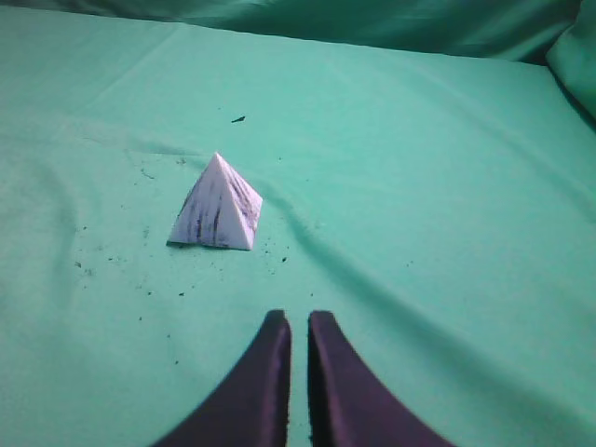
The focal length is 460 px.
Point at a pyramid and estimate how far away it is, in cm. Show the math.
Pixel: (220, 211)
Endpoints: (210, 245), (228, 164)
Apparent span = √((228 - 210)² + (245 - 164)²) = 83 px
Actual span ≈ 5.8 cm
Distance from the camera = focal length × actual span / apparent span = 460 × 5.8 / 83 = 32.1 cm
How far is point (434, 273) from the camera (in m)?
0.308
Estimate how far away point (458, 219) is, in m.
0.353
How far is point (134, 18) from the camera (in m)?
0.729
